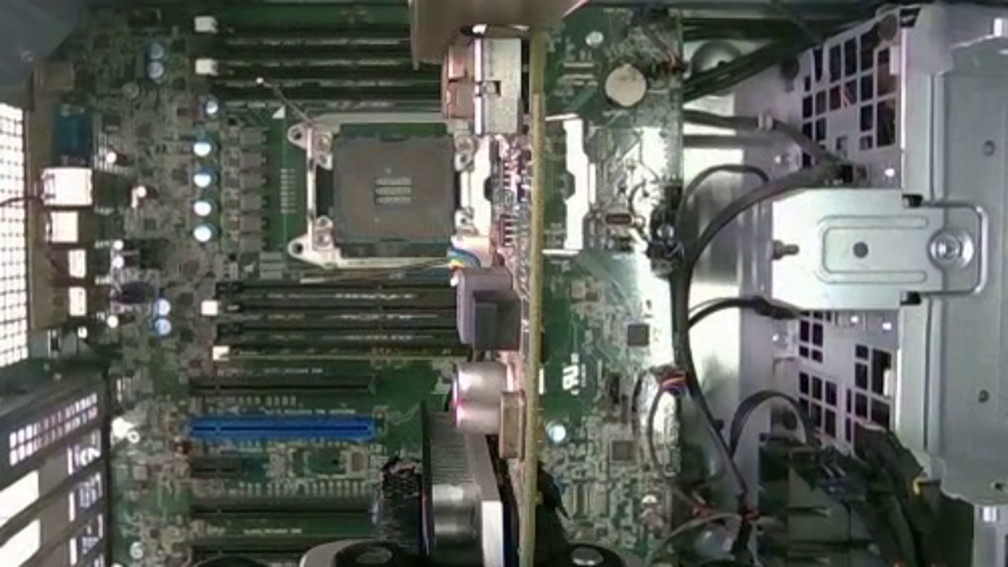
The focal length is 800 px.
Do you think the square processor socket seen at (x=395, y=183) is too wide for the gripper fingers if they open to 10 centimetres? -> No.
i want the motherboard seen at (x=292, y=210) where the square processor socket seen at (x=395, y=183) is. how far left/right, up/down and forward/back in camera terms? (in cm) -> 5.0 to the right, 1.3 up, 0.1 back
